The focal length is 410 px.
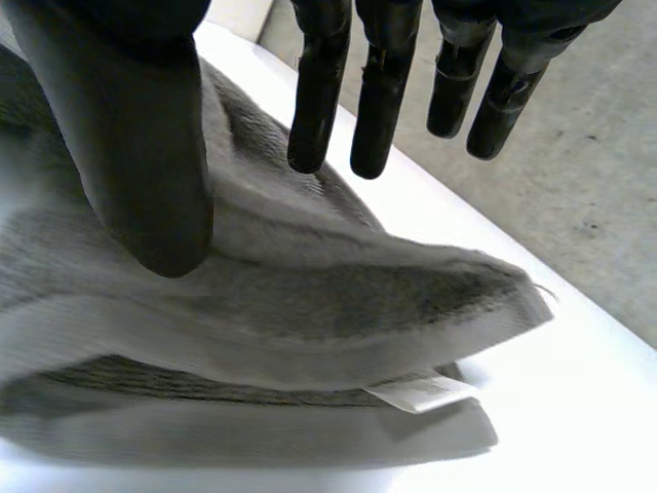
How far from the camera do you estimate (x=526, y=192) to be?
1.926 feet

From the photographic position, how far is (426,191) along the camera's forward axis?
1.950 feet

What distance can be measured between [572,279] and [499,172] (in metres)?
0.185

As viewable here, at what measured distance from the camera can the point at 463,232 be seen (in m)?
0.523

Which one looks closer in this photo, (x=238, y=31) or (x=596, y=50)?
(x=596, y=50)

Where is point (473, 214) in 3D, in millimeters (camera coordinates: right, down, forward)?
(225, -44, 610)

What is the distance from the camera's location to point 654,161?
0.491 meters

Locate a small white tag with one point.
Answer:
(416,393)

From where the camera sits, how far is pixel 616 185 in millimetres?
516

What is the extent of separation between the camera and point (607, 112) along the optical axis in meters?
0.520

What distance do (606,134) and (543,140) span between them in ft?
0.242

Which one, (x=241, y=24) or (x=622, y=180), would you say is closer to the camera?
(x=622, y=180)

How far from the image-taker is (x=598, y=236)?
0.531 m

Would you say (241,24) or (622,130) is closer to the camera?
(622,130)

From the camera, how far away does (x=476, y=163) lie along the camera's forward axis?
63.0cm

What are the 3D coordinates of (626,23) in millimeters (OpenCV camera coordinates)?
(379, -276, 503)

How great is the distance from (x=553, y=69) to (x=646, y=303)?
1.091 ft

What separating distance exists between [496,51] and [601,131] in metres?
0.195
